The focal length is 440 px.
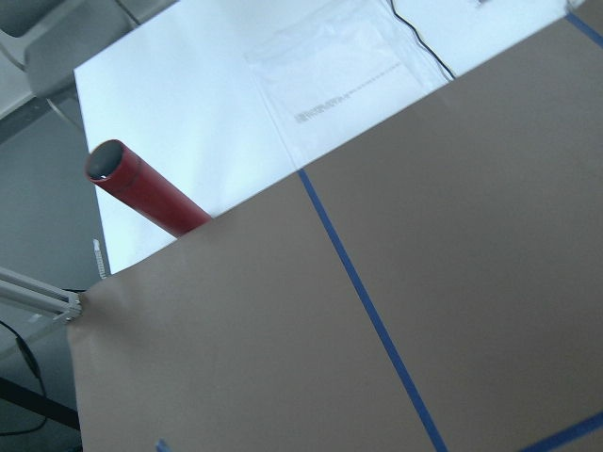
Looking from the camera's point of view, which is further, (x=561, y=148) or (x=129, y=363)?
(x=129, y=363)

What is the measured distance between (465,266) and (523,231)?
7.2cm

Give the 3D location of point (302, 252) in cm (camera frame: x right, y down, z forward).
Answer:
(0.1, 3.1, 55.7)

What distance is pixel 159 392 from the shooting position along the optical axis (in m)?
0.544

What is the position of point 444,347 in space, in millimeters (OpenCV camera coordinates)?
(148, 123, 455)

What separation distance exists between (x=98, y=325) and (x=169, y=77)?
57.1cm

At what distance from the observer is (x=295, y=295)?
53.7 centimetres

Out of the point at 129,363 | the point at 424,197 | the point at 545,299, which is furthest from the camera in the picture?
the point at 129,363

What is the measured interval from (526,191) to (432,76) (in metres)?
0.317

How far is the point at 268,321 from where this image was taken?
53.4 cm

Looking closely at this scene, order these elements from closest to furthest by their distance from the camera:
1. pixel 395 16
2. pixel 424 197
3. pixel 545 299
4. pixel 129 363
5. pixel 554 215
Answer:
pixel 545 299 < pixel 554 215 < pixel 424 197 < pixel 129 363 < pixel 395 16

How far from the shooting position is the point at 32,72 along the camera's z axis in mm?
1792

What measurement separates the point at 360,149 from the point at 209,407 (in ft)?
1.233

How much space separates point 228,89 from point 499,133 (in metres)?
0.542

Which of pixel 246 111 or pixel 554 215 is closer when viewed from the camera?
pixel 554 215

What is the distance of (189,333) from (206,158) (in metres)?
0.371

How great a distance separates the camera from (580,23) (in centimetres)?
55.4

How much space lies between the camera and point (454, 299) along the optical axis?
1.543 ft

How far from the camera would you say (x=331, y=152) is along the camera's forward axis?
60.5 centimetres

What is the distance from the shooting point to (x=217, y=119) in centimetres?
85.3

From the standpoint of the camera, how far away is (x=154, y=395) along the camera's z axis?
21.46 inches

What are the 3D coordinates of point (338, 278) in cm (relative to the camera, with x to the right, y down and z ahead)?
(4.4, 6.0, 52.6)

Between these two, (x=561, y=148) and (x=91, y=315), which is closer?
(x=561, y=148)
